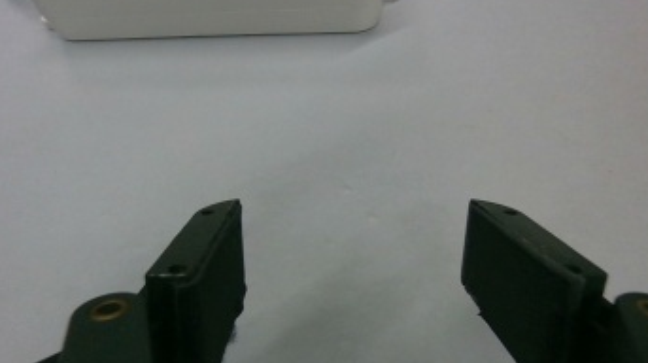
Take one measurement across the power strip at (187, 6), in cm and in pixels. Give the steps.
Actual size ~ 15.8 cm
Opposite edges: (38, 6), (380, 6)
Apparent size = 380 - 38 = 342 px
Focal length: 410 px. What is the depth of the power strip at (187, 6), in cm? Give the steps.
Distance from the camera = focal length * actual size / apparent size = 410 * 15.8 / 342 = 18.9 cm
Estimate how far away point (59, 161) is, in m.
0.17
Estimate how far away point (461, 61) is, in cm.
18.0
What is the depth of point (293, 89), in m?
0.18
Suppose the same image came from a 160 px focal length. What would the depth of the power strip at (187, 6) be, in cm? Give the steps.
Distance from the camera = focal length * actual size / apparent size = 160 * 15.8 / 342 = 7.4 cm
